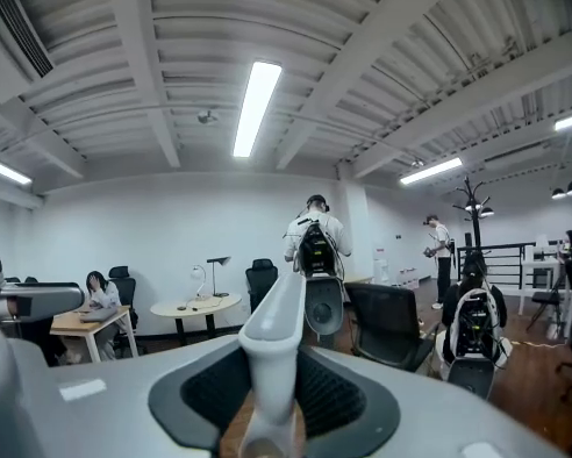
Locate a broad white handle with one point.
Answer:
(278, 307)

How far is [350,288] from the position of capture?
106.8 centimetres

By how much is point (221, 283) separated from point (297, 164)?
2.422 meters

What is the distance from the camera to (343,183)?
3356 millimetres

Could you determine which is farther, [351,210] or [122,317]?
[351,210]

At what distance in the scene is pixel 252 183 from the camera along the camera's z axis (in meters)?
2.835

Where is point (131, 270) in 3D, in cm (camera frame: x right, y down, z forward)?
(-221.8, 54.1, 196.4)

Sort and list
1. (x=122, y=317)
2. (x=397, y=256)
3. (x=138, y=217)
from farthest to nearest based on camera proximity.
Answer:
(x=397, y=256)
(x=138, y=217)
(x=122, y=317)

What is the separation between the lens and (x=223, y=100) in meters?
1.722

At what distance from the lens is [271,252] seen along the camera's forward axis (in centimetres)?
280.2

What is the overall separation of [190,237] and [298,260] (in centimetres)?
180.1

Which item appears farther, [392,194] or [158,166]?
[392,194]

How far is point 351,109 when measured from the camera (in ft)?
6.714

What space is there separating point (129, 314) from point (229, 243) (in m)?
1.702

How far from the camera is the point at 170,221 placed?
2277mm

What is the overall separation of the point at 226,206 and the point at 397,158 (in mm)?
3542

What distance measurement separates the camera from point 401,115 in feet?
6.802

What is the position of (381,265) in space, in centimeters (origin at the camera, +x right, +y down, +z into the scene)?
(200.2, 72.4, 335.9)
